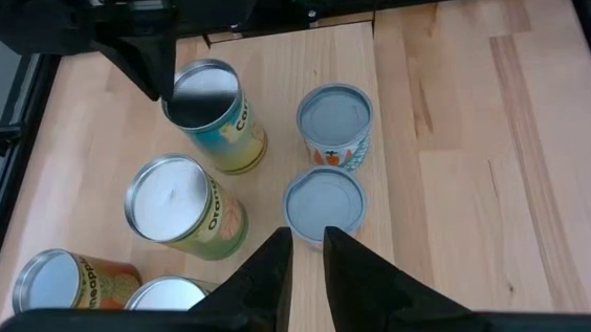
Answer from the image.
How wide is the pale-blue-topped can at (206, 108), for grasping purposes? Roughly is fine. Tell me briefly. The pale-blue-topped can at (206, 108) has a width of 2 in.
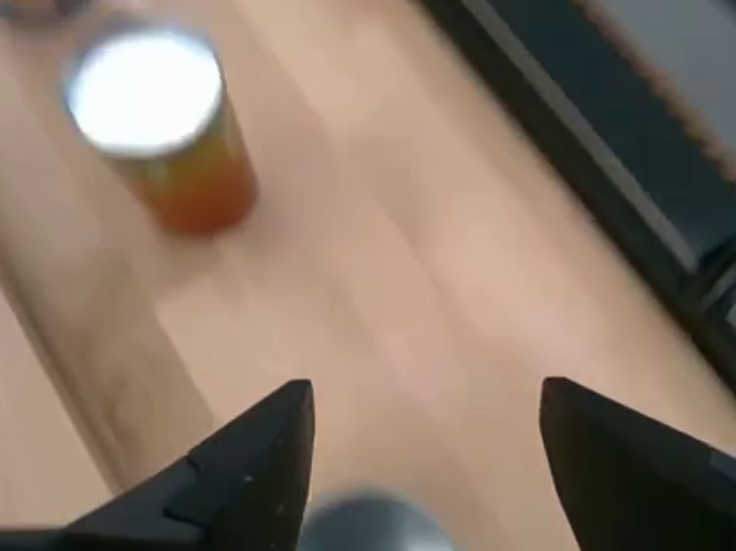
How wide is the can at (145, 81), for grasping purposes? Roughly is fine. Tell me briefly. The can at (145, 81) has a width of 2 in.
